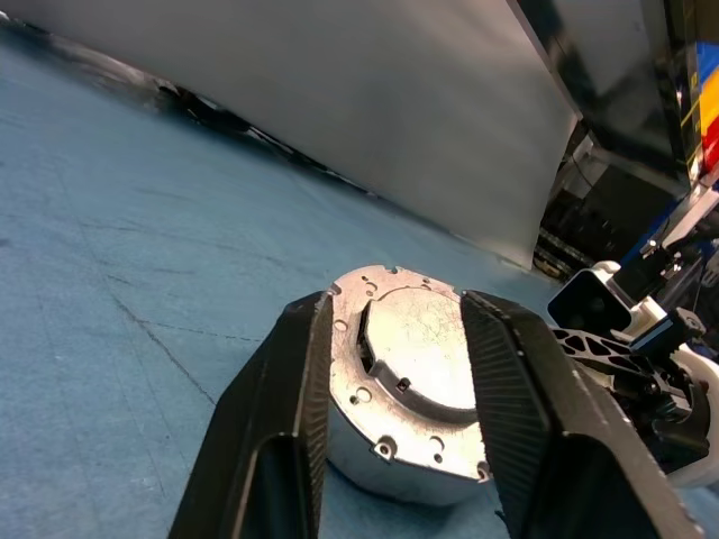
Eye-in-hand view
Question: What's the camera depth reading for the spot at <28, 487>?
Answer: ~3.9 in

Question: What's the camera depth reading for the motor housing near <411, 392>?
Answer: ~6.6 in

Question: What's the camera depth reading for the spot at <655, 389>?
Answer: ~6.9 in

Question: What's the camera depth reading for the spot at <130, 255>?
Answer: ~8.0 in

